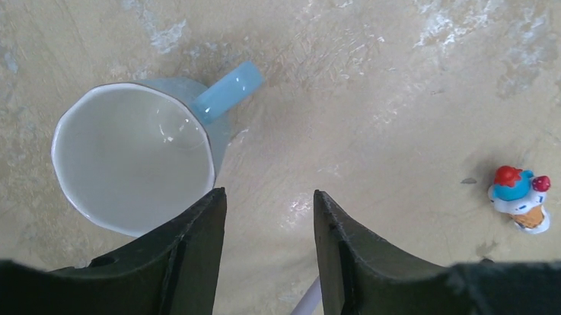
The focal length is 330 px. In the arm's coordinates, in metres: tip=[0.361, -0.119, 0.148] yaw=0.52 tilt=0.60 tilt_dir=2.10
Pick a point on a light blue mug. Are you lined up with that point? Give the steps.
Light blue mug: pixel (170, 120)
Where the gripper would land if lowered vertically: (276, 134)
Gap right in the image ≈ -0.086 m
Gap up in the image ≈ 0.013 m
Image right, in the arm's axes = (cos(yaw), sin(yaw)) = (cos(0.52), sin(0.52)) = (0.868, 0.497)
Image up, in the arm's axes = (-sin(yaw), cos(yaw)) = (-0.497, 0.868)
Move = gap right × image right + gap up × image up = -0.086 × (0.868, 0.497) + 0.013 × (-0.497, 0.868) = (-0.081, -0.031) m
New position = tip + move = (0.361, -0.119) + (-0.081, -0.031) = (0.280, -0.150) m
Distance to move = √((-0.081)² + (-0.031)²) = 0.087 m
Lined up (within 0.02 m)? 0.087 ≥ 0.02, so no
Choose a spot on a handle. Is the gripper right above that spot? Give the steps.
Handle: pixel (240, 83)
Where the gripper would land if lowered vertically: (276, 134)
Gap right in the image ≈ -0.016 m
Gap up in the image ≈ 0.048 m
Image right, in the arm's axes = (cos(yaw), sin(yaw)) = (cos(0.52), sin(0.52)) = (0.868, 0.497)
Image up, in the arm's axes = (-sin(yaw), cos(yaw)) = (-0.497, 0.868)
Move = gap right × image right + gap up × image up = -0.016 × (0.868, 0.497) + 0.048 × (-0.497, 0.868) = (-0.038, 0.034) m
New position = tip + move = (0.361, -0.119) + (-0.038, 0.034) = (0.323, -0.085) m
Distance to move = √((-0.038)² + 0.034²) = 0.051 m
Lined up (within 0.02 m)? 0.051 ≥ 0.02, so no
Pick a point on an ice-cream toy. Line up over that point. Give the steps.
Ice-cream toy: pixel (517, 189)
Where the gripper would land if lowered vertically: (276, 134)
Gap right in the image ≈ 0.198 m
Gap up in the image ≈ -0.039 m
Image right, in the arm's axes = (cos(yaw), sin(yaw)) = (cos(0.52), sin(0.52)) = (0.868, 0.497)
Image up, in the arm's axes = (-sin(yaw), cos(yaw)) = (-0.497, 0.868)
Move = gap right × image right + gap up × image up = 0.198 × (0.868, 0.497) + (-0.039) × (-0.497, 0.868) = (0.191, 0.065) m
New position = tip + move = (0.361, -0.119) + (0.191, 0.065) = (0.552, -0.054) m
Distance to move = √(0.191² + 0.065²) = 0.202 m
Already lined up (within 0.02 m)? 0.202 ≥ 0.02, so no
